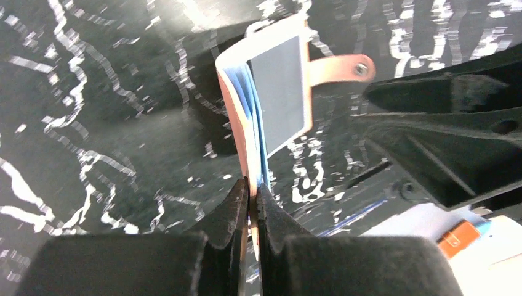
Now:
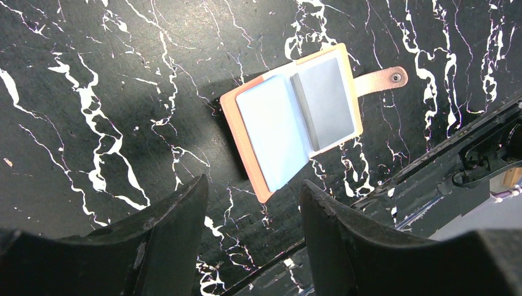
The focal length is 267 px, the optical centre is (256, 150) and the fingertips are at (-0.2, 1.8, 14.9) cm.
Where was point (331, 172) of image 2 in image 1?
[281, 180]
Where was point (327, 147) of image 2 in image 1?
[276, 149]
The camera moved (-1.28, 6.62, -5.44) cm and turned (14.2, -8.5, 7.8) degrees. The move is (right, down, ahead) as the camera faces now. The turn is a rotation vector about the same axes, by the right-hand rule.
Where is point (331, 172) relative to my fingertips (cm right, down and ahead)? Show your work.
Same point in image 1: (281, 180)
Lens distortion: small
Corrected for the turn = (281, 180) rotated by (-14.2, 8.5, -7.8) degrees = (334, 245)
Shift in y = 245 − 172 = 73 px
Pixels from centre = 245 − 150 = 95 px
Depth = (focal length × move down − pixels from centre × move ahead) / shift = (267 × 6.62 − 95 × (-5.44)) / 73 = (1767.54 − (-516.8)) / 73 = 2284.34 / 73 = 31.3 cm
Right of the camera = (x − centre x) × depth / focal length = (331 − 256) × 31.3 / 267 = 8.8 cm
Down from the camera = (y − centre y) × depth / focal length = (172 − 150) × 31.3 / 267 = 2.6 cm
Offset = (right, down, depth) − fingertips = (8.8, 2.6, 31.3) − (-0.2, 1.8, 14.9) = (9.0, 0.8, 16.4) cm
If I closed now, would that point be between the fingertips? no
